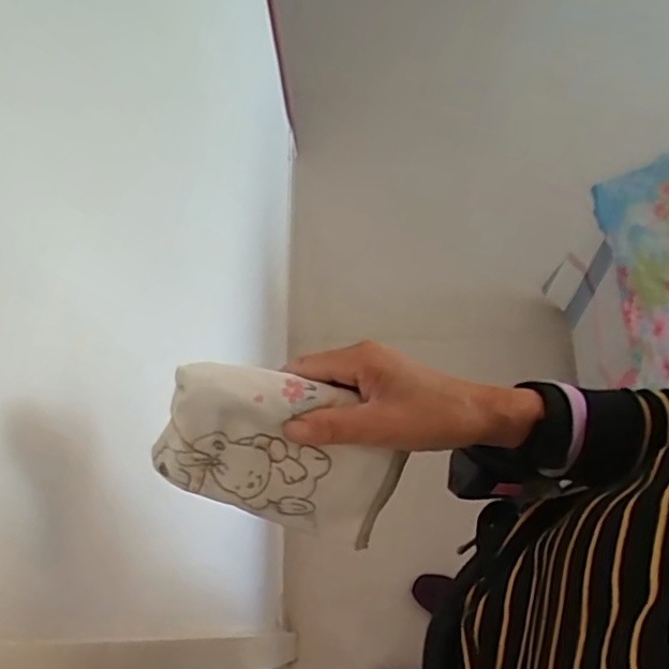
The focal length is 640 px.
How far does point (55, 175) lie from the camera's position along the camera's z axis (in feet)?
4.196

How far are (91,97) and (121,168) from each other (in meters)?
0.188

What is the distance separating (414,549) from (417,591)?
127 mm

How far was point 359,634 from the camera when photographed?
1331 mm

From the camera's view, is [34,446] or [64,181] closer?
[34,446]

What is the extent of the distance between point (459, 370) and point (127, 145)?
89.7 cm

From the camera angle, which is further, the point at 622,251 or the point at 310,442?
the point at 622,251

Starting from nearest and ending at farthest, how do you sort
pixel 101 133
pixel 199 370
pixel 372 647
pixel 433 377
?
pixel 199 370
pixel 433 377
pixel 101 133
pixel 372 647

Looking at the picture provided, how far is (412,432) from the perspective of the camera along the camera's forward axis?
0.364m

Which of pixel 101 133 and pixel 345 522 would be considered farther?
pixel 101 133

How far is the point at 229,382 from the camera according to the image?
0.345 metres

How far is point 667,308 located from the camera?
1.055 metres

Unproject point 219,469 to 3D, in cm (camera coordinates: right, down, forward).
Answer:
(-6.8, 8.0, 37.8)

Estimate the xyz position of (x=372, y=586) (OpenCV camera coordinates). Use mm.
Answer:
(84, 554, 1356)

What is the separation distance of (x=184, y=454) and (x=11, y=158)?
1.052m

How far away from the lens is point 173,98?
1.177m

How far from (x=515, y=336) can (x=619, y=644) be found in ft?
4.253

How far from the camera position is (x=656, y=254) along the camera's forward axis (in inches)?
43.45

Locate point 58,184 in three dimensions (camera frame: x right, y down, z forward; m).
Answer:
(-0.525, -0.280, 1.299)

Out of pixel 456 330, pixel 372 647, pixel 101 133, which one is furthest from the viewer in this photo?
pixel 456 330

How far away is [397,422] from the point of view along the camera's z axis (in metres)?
0.363

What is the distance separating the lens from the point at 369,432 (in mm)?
364

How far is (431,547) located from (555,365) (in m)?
0.549
